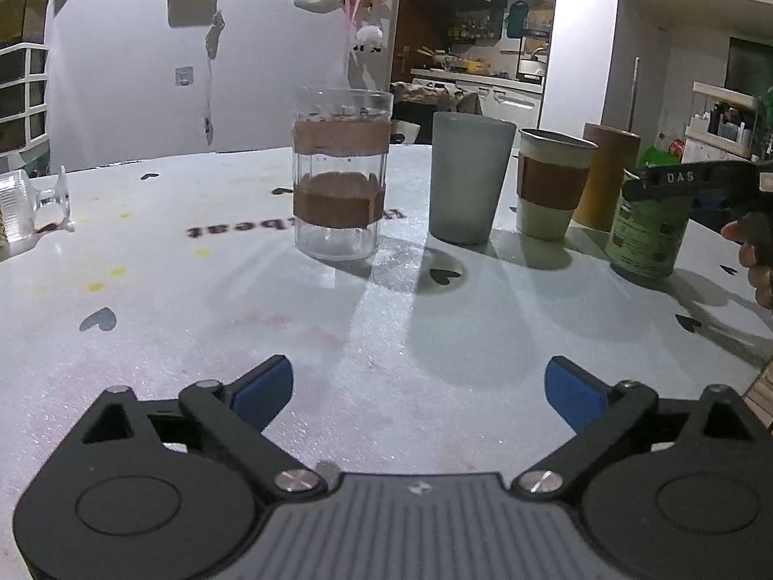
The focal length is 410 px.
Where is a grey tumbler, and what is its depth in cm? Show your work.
Location: (470, 145)
Opposite edges: (431, 172), (502, 187)
Size in pixels = √((502 - 431)² + (187 - 172)²) = 73 px
Physical size ≈ 6.4 cm
Depth = focal length × physical size / size in pixels = 410 × 6.4 / 73 = 35.9 cm
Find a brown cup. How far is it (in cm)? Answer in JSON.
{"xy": [618, 145], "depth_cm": 41.7}
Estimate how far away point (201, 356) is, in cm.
19.9
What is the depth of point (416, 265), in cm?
32.6
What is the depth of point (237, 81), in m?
1.070
